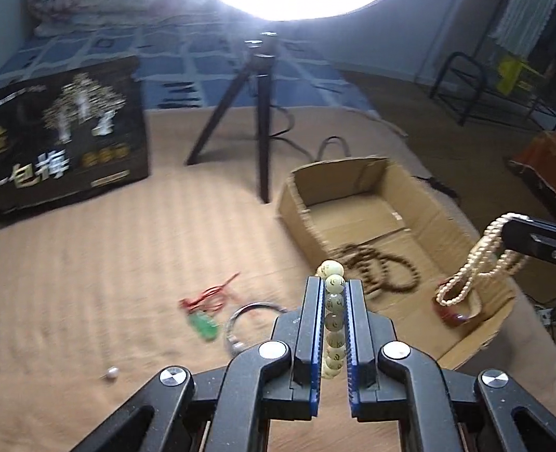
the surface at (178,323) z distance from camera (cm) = 27.7
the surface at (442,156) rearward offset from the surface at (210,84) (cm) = 66.1
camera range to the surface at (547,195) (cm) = 119.1
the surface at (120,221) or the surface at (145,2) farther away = surface at (145,2)
